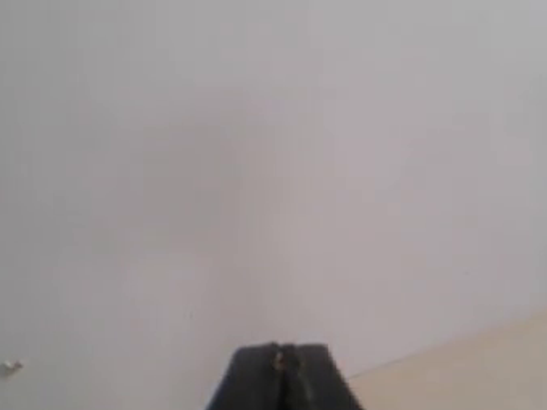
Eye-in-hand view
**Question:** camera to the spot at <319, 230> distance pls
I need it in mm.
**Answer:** 847 mm.

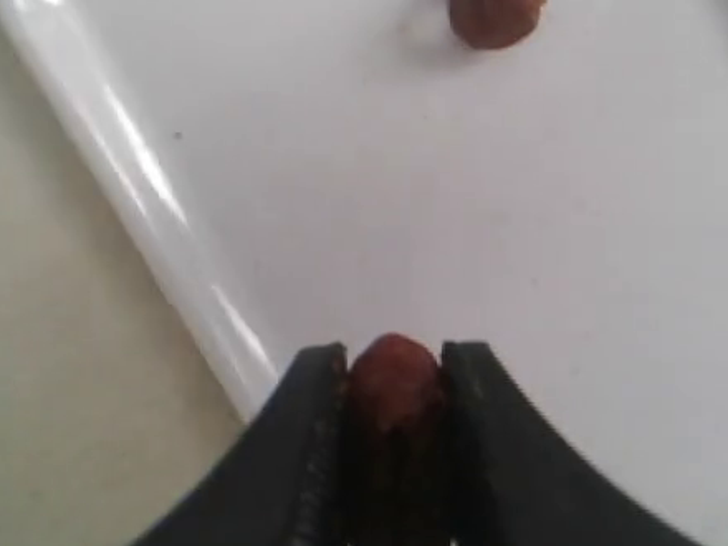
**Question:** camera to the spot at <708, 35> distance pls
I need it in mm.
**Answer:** 222 mm.

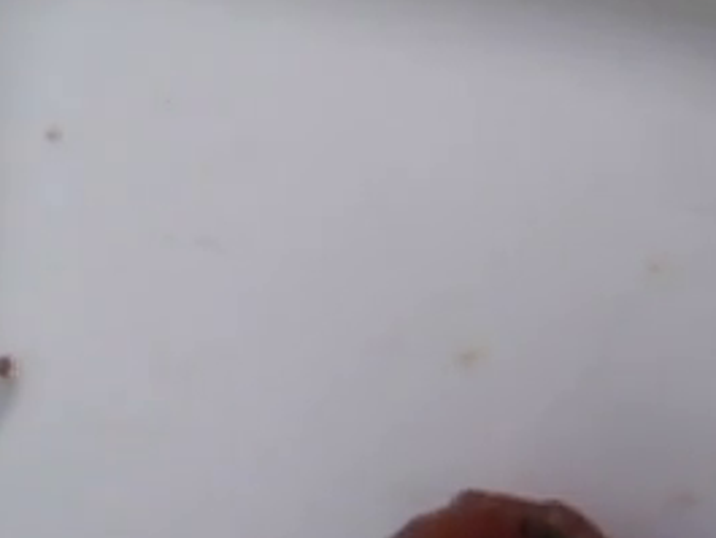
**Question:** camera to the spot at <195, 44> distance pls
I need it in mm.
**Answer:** 143 mm.

